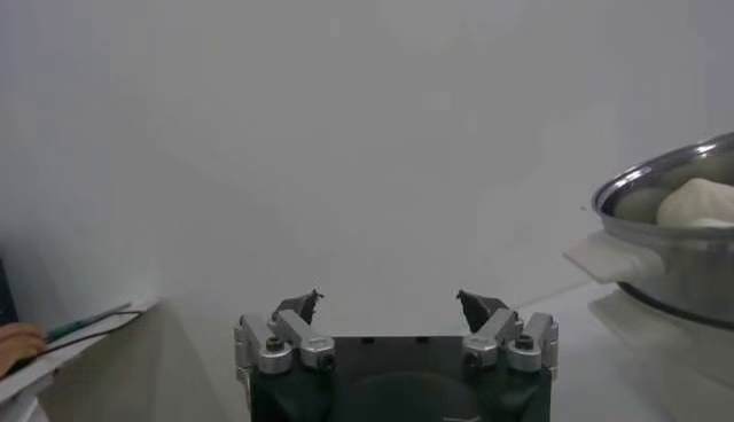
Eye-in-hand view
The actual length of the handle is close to 71 mm.
